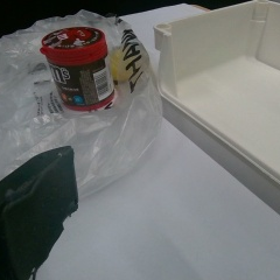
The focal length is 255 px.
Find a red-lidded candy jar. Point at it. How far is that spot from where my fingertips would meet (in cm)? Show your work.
Where the fingertips would meet: at (196, 154), depth ≈ 11.2 cm
Red-lidded candy jar: at (77, 69), depth ≈ 25.6 cm
Ahead = object depth − fingertip depth = 25.6 − 11.2 = 14.4 cm
Right of the fingertips ≈ -10.9 cm
Down from the fingertips ≈ -7.8 cm
Distance = √(ahead² + right² + down²) = √(14.4² + (-10.9)² + (-7.8)²) = 19.7 cm
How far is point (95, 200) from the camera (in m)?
0.207
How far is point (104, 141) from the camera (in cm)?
20.3
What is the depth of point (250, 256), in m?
0.179
